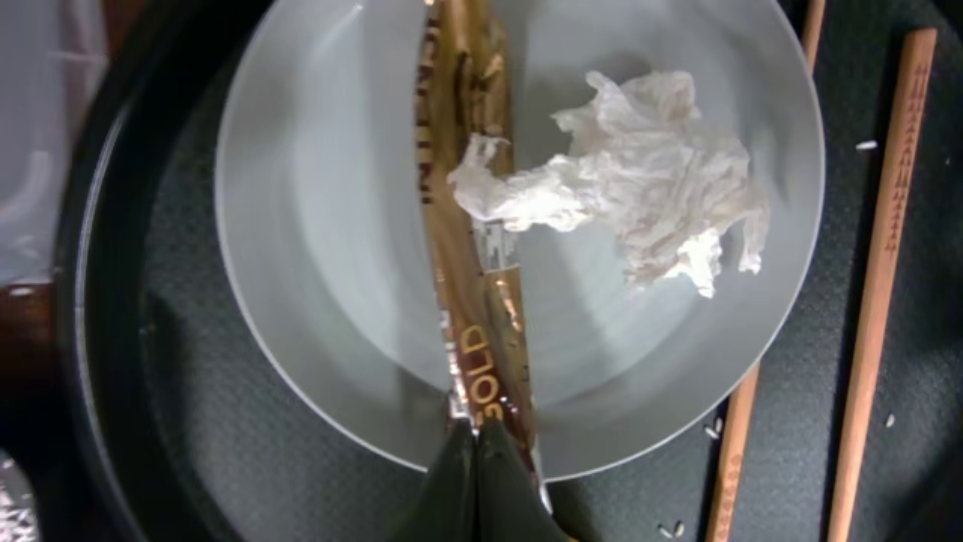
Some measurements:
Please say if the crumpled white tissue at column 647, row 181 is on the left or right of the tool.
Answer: Going by the photo, right.
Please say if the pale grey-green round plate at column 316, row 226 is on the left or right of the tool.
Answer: Going by the photo, left.
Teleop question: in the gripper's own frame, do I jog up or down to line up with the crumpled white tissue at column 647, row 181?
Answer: It's up.
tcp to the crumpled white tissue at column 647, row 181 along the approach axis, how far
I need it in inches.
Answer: Estimated 2.2 in.
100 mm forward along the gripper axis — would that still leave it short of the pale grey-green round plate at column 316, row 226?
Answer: no
